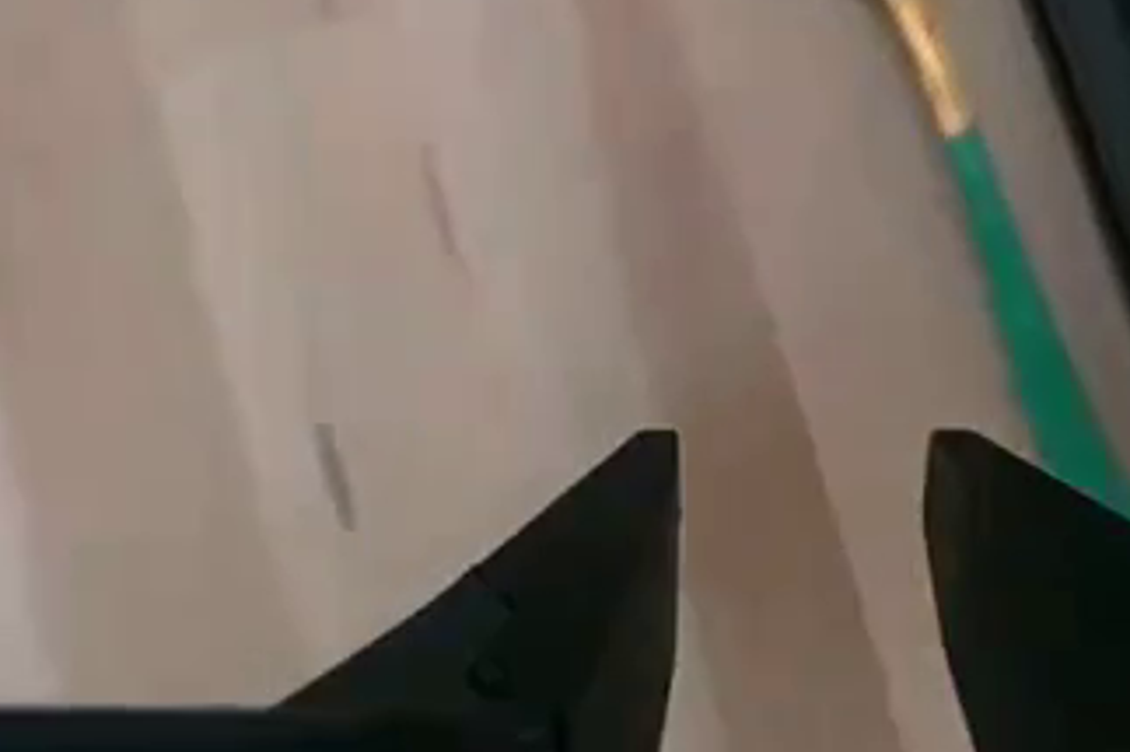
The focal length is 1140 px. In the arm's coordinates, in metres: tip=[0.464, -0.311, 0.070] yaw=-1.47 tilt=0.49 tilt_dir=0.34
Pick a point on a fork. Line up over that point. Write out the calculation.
Fork: pixel (914, 26)
Where the gripper would land: (812, 448)
Gap right in the image ≈ 0.016 m
Gap up in the image ≈ 0.065 m
Image right, in the arm's axes = (cos(yaw), sin(yaw)) = (cos(-1.47), sin(-1.47)) = (0.101, -0.995)
Image up, in the arm's axes = (-sin(yaw), cos(yaw)) = (0.995, 0.101)
Move = gap right × image right + gap up × image up = 0.016 × (0.101, -0.995) + 0.065 × (0.995, 0.101) = (0.066, -0.009) m
Target = tip + move = (0.464, -0.311) + (0.066, -0.009) = (0.530, -0.320) m
Length of the move = √(0.066² + (-0.009)²) = 0.067 m
Lined up already (within 0.02 m)? 0.067 ≥ 0.02, so no
